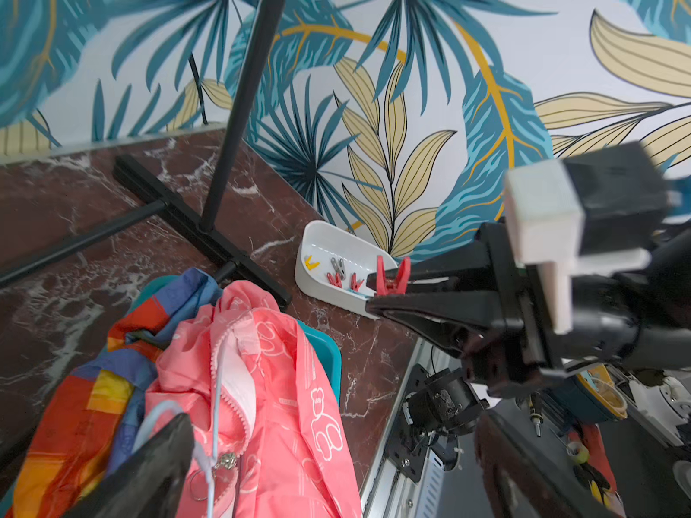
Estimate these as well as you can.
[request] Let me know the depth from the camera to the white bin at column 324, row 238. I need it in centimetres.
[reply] The camera is 66.9 cm from the white bin at column 324, row 238.
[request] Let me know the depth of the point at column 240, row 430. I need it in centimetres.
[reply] The camera is 24.6 cm from the point at column 240, row 430.
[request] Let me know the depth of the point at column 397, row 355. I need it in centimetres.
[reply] The camera is 62.8 cm from the point at column 397, row 355.
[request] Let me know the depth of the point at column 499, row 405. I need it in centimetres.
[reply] The camera is 69.7 cm from the point at column 499, row 405.
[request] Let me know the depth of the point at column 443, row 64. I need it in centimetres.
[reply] The camera is 56.6 cm from the point at column 443, row 64.
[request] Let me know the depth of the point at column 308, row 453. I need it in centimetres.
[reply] The camera is 28.8 cm from the point at column 308, row 453.
